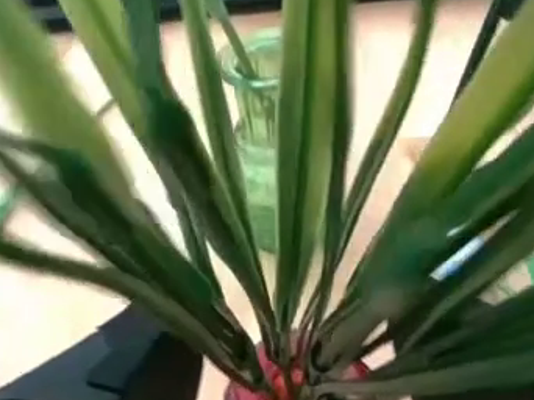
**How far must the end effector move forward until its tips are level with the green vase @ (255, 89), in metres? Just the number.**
0.154

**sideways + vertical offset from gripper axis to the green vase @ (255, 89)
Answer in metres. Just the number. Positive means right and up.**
(-0.008, 0.026)

